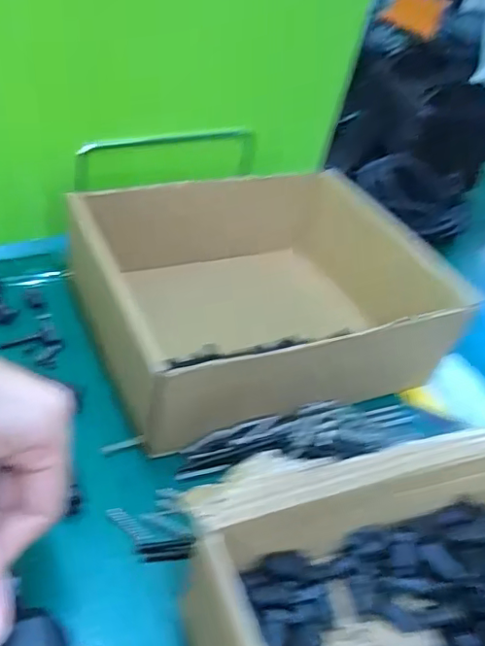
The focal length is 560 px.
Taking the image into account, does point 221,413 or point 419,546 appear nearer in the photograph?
point 419,546

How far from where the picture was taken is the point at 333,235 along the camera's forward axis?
0.426 m

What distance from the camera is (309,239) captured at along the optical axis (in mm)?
437

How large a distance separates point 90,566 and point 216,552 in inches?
3.47

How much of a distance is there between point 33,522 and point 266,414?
156mm

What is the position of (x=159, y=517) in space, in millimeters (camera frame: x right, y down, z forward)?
(-42, 99, 277)

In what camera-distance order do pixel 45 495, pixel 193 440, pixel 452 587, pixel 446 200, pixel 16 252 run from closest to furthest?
pixel 45 495
pixel 452 587
pixel 193 440
pixel 16 252
pixel 446 200

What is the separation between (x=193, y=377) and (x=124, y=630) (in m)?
0.119

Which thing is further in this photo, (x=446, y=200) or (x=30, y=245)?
(x=446, y=200)

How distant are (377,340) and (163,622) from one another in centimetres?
18.9

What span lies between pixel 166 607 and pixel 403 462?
12.9cm

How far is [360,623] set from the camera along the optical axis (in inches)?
9.98

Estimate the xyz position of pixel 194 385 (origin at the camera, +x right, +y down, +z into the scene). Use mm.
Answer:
(-24, 31, 273)

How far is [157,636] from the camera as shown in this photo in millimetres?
236

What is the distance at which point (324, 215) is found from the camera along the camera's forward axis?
423 millimetres

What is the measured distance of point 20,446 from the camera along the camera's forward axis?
7.42 inches

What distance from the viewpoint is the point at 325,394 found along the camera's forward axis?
13.48 inches

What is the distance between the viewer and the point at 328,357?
31.9cm

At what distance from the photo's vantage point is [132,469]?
29.9 cm

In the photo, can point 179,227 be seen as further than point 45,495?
Yes

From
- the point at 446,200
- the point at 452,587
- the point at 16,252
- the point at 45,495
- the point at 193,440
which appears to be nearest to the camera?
the point at 45,495

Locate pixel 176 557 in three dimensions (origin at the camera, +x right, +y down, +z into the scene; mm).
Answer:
(-32, 114, 263)

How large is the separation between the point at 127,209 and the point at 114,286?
92 mm
